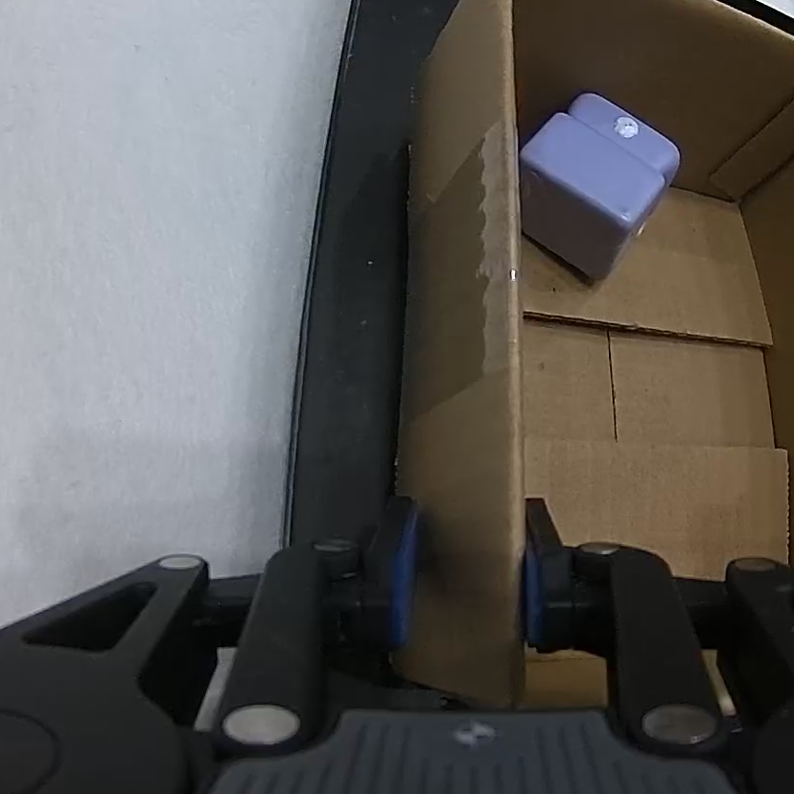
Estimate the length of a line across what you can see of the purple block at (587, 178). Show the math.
True span: about 5.3 cm
Opposite edges: (541, 247), (630, 115)
Span in pixels = sqrt((630 - 541)^2 + (247 - 115)^2) = 159 px
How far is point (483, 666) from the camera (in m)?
0.118
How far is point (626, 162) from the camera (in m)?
0.217
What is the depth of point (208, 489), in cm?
20.1
